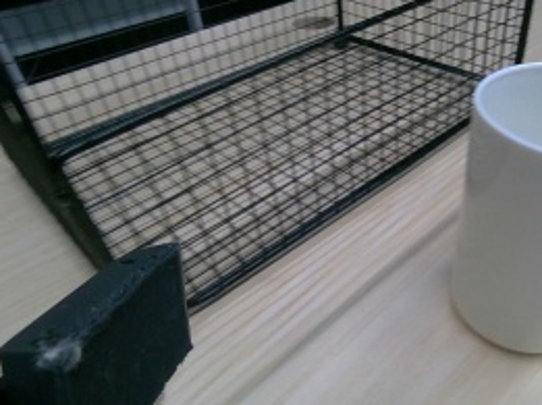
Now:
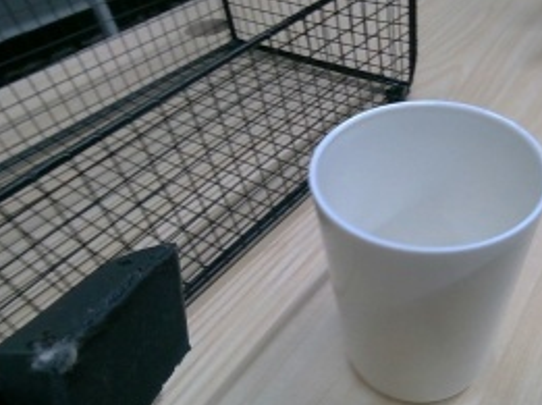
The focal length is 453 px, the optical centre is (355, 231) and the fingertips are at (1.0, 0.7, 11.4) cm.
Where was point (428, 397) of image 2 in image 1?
[531, 348]
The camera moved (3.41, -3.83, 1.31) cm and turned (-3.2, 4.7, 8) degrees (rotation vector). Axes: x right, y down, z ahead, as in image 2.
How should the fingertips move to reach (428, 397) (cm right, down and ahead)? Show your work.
Same point in image 1: (531, 348)
Lens distortion: small
With the camera's turn undone = (531, 348) rotated by (3.2, -4.7, -8) degrees = (500, 297)
Parallax in y = 297 - 397 = -100 px
Pixels from centre = 297 - 231 = 66 px
Depth = (focal length * move down - pixels from centre * move ahead) / parallax = (453 * (-3.83) - 66 * 1.31) / (-100) = (-1734.99 - 86.46) / (-100) = -1821.45 / (-100) = 18.2 cm
Right of the camera = (x - centre x) * depth / focal length = (428 - 355) * 18.2 / 453 = 2.9 cm
Down from the camera = (y - centre y) * depth / focal length = (397 - 231) * 18.2 / 453 = 6.7 cm
Offset = (right, down, depth) - fingertips = (2.9, 6.7, 18.2) - (1.0, 0.7, 11.4) = (1.9, 6.0, 6.8) cm
Between the fingers? no
